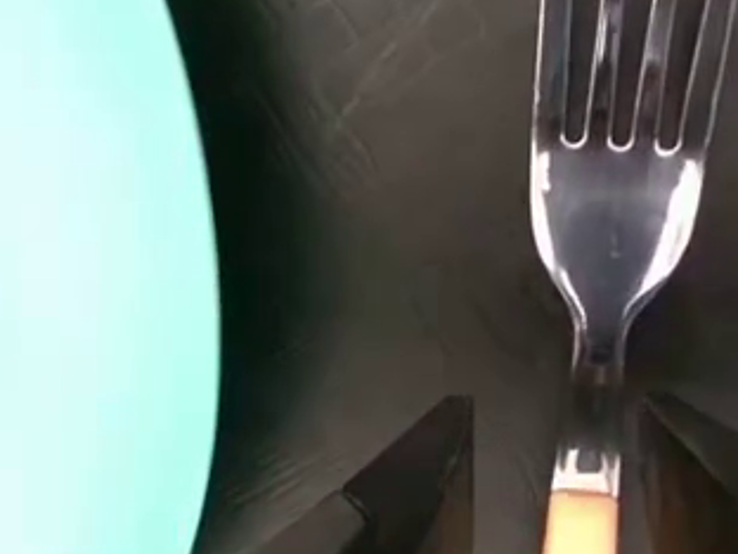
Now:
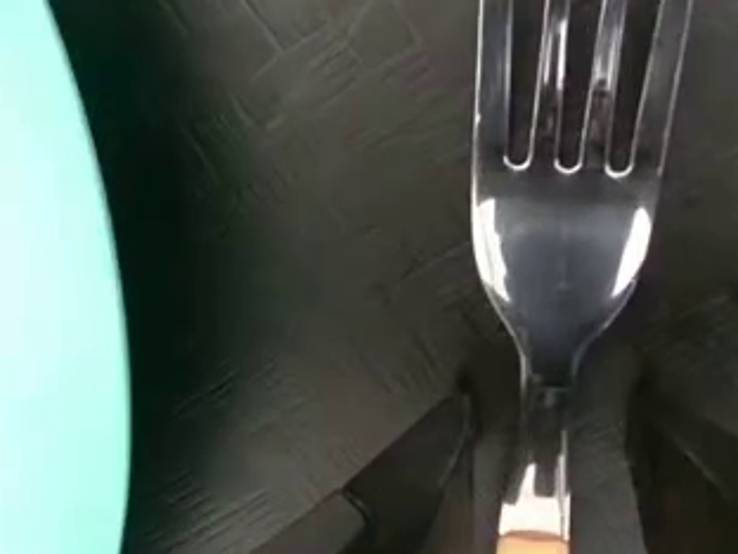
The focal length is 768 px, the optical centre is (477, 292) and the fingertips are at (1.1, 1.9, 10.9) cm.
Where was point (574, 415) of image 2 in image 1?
[622, 381]
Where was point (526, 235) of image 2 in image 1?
[580, 208]
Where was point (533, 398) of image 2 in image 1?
[583, 368]
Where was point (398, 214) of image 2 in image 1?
[463, 193]
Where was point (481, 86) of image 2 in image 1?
[541, 64]
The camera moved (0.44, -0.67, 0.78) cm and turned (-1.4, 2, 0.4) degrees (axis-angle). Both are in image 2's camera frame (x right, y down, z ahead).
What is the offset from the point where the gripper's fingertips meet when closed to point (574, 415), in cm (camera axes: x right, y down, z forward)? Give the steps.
In image 1: (622, 381)
Lens distortion: small
Corrected for the turn = (622, 381) rotated by (1.4, -2, -0.4) degrees = (595, 361)
Parallax in y = 361 - 415 = -54 px
Pixels from centre = 361 - 292 = 69 px
Depth = (focal length · move down - pixels from centre · move ahead) / parallax = (768 · (-0.67) - 69 · 0.78) / (-54) = (-514.56 - 53.82) / (-54) = -568.38 / (-54) = 10.5 cm
Right of the camera = (x - centre x) · depth / focal length = (574 - 477) · 10.5 / 768 = 1.3 cm
Down from the camera = (y - centre y) · depth / focal length = (415 - 292) · 10.5 / 768 = 1.7 cm
From the fingertips = (right, down, depth) - fingertips = (1.3, 1.7, 10.5) - (1.1, 1.9, 10.9) = (0.2, -0.2, -0.4) cm
Is that point where the fingertips would close? yes
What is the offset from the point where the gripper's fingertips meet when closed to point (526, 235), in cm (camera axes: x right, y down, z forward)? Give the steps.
In image 1: (580, 208)
Lens distortion: small
Corrected for the turn = (580, 208) rotated by (1.4, -2, -0.4) degrees = (552, 189)
Parallax in y = 189 - 235 = -46 px
Pixels from centre = 189 - 292 = -103 px
Depth = (focal length · move down - pixels from centre · move ahead) / parallax = (768 · (-0.67) - (-103) · 0.78) / (-46) = (-514.56 - (-80.34)) / (-46) = -434.22 / (-46) = 9.4 cm
Right of the camera = (x - centre x) · depth / focal length = (526 - 477) · 9.4 / 768 = 0.6 cm
Down from the camera = (y - centre y) · depth / focal length = (235 - 292) · 9.4 / 768 = -0.7 cm
From the fingertips = (right, down, depth) - fingertips = (0.6, -0.7, 9.4) - (1.1, 1.9, 10.9) = (-0.5, -2.6, -1.5) cm
Is that point where the fingertips would close? no
